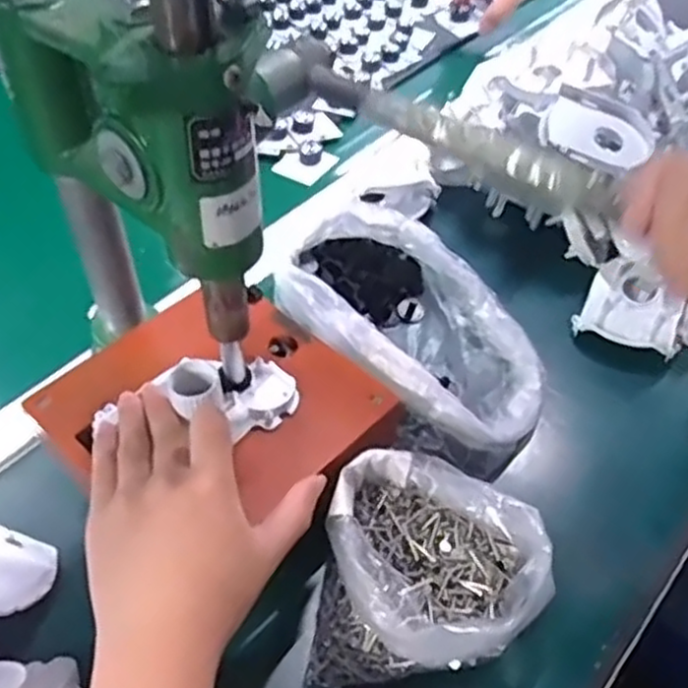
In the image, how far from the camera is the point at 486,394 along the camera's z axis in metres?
0.500

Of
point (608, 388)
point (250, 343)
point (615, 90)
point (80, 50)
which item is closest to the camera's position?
point (80, 50)

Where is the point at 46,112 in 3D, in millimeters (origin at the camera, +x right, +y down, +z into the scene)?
(-138, -108, 347)

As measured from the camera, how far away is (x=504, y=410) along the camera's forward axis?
48.1 cm

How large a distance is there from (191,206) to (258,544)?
15.2 cm

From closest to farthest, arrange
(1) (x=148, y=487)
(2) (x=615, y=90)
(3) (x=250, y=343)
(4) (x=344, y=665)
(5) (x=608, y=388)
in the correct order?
(1) (x=148, y=487), (4) (x=344, y=665), (3) (x=250, y=343), (5) (x=608, y=388), (2) (x=615, y=90)

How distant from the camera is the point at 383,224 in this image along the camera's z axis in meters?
0.552

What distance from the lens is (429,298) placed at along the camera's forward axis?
1.805ft

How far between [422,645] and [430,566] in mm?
51

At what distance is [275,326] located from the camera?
1.458 ft

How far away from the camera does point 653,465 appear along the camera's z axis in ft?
1.534

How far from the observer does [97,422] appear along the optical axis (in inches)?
15.27

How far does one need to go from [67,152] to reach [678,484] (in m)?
0.401

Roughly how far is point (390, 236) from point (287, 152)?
17.9 centimetres

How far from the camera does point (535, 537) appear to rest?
36.9cm

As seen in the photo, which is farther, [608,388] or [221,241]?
[608,388]

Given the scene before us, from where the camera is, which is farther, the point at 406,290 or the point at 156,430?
the point at 406,290

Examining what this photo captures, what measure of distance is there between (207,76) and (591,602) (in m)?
0.336

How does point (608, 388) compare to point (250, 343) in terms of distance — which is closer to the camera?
point (250, 343)

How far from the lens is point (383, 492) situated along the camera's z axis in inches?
15.97

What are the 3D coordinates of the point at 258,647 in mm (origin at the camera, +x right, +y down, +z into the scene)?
(-45, 160, 385)

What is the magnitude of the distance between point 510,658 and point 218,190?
28.5cm

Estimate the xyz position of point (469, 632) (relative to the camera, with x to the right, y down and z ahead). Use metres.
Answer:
(0.058, 0.132, 0.334)
